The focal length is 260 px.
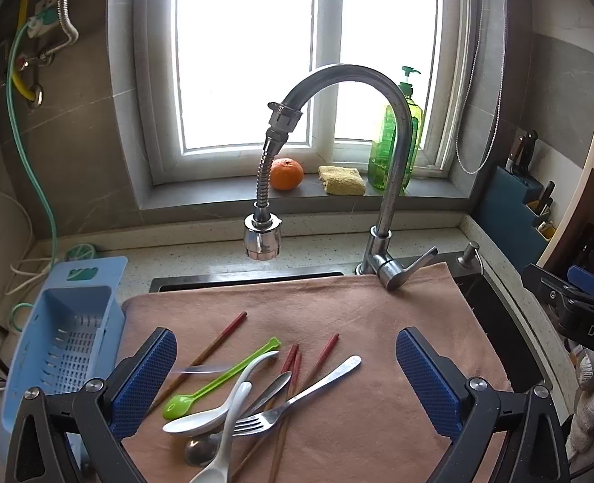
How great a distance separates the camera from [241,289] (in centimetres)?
37.5

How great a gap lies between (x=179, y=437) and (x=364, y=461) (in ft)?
0.67

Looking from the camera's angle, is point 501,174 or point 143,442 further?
point 501,174

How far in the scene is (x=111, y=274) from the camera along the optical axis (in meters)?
0.32

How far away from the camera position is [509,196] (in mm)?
478

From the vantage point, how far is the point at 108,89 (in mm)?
301

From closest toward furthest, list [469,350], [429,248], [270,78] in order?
[469,350]
[270,78]
[429,248]

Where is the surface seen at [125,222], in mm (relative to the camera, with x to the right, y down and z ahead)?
(-362, -44, 467)

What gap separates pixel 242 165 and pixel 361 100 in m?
0.34

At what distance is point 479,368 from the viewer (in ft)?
0.89

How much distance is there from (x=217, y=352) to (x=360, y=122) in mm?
611

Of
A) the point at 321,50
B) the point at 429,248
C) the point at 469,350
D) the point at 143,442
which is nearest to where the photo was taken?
the point at 143,442

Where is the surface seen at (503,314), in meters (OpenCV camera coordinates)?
(0.438, 0.146, 0.408)

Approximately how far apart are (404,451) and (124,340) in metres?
0.39

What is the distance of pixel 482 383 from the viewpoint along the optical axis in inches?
2.42

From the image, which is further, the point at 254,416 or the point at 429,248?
the point at 429,248

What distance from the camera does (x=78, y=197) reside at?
40.2 cm

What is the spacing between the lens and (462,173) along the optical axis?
1.967 ft

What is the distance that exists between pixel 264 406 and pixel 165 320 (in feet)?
0.61

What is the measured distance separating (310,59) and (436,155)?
1.482ft

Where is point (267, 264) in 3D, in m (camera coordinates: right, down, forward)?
(-0.056, 0.042, 0.487)

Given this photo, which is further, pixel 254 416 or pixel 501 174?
pixel 501 174

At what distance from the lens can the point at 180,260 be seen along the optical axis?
1.572ft
